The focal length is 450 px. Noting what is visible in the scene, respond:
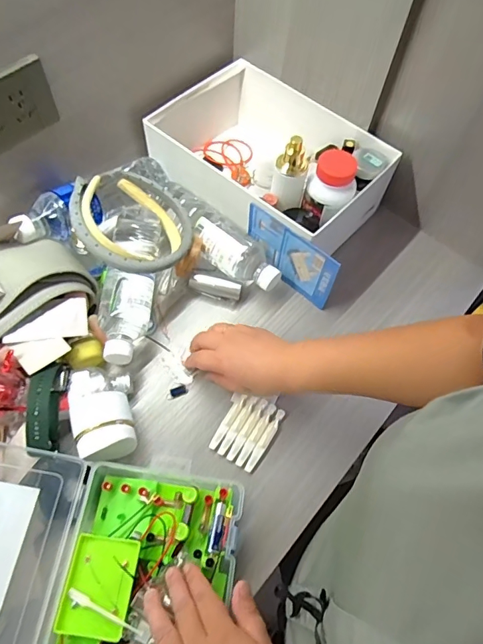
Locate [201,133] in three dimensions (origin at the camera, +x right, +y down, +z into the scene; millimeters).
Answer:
(-72, -337, 804)

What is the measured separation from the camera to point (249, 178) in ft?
2.342

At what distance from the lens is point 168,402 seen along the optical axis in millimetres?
544

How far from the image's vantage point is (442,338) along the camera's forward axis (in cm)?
39.5

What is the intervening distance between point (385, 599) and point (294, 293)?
0.431 metres

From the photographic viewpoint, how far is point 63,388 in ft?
1.674

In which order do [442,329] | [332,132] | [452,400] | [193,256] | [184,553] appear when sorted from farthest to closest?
1. [332,132]
2. [193,256]
3. [184,553]
4. [442,329]
5. [452,400]

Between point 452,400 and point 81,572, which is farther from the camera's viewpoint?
point 81,572

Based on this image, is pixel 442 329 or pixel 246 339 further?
pixel 246 339

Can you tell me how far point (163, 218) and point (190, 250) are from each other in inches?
3.12

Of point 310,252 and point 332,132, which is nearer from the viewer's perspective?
point 310,252

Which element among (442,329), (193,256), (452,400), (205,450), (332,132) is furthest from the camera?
(332,132)

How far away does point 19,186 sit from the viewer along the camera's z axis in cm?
57.8

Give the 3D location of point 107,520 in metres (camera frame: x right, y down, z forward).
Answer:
(-0.138, 0.204, 0.461)

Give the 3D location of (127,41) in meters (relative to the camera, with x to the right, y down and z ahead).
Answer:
(-0.142, -0.347, 0.556)

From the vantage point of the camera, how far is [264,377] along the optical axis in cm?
47.5

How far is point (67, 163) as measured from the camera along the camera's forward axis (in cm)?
60.7

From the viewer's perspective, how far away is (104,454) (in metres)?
0.477

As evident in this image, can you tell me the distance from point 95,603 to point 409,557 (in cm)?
31.8

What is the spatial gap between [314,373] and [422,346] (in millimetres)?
106

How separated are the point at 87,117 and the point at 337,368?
0.458m

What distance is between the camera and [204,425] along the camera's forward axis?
528 mm

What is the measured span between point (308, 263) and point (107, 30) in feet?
1.207
